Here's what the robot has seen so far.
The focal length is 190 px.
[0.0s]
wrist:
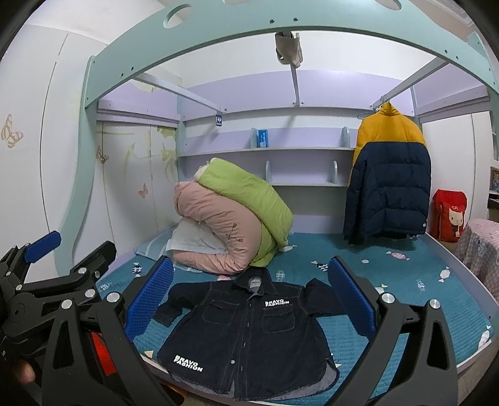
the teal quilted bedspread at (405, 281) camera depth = 0.655m
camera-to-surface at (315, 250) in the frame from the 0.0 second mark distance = 1.133m
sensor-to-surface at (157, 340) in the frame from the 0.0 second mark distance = 0.489m
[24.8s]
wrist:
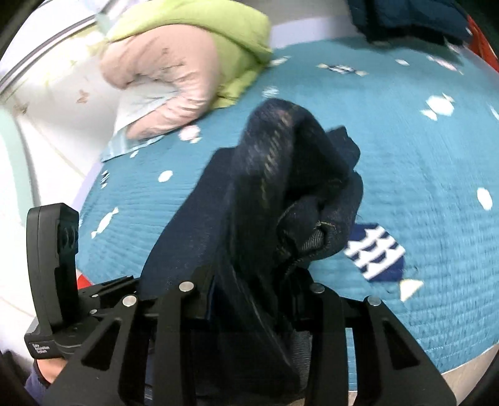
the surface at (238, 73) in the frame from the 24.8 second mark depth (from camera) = 0.531m
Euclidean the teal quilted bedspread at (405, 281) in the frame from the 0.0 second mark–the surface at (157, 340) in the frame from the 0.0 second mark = 1.106m
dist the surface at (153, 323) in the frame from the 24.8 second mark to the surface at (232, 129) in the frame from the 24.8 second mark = 0.492m
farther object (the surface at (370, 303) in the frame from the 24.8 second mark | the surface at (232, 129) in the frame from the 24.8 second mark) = the surface at (232, 129) in the frame from the 24.8 second mark
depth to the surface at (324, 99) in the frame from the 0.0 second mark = 1.126m
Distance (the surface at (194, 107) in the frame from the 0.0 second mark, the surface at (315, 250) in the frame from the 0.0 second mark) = 1.396m
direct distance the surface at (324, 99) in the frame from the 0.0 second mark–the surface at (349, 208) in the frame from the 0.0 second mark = 0.758m
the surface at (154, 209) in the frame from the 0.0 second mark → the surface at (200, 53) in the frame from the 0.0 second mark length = 1.371m
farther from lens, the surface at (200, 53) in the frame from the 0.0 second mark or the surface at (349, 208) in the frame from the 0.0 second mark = the surface at (200, 53) in the frame from the 0.0 second mark
